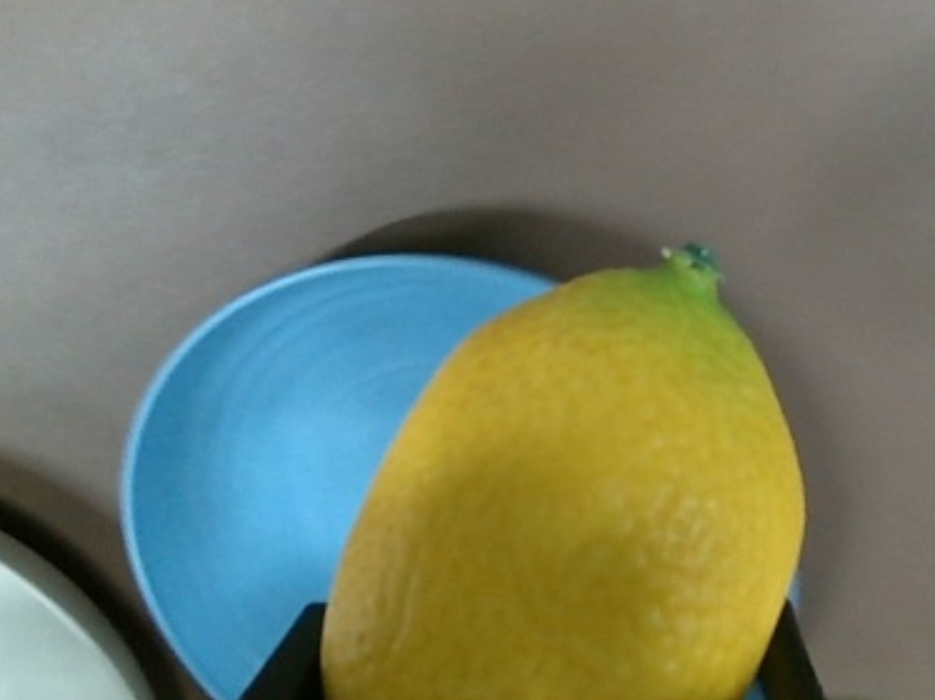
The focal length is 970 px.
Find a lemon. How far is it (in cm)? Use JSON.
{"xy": [568, 563], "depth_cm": 11.7}
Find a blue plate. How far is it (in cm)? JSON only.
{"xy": [268, 421], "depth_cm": 29.8}
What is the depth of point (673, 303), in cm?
14.5
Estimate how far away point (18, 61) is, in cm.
27.7
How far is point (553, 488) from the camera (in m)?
0.121
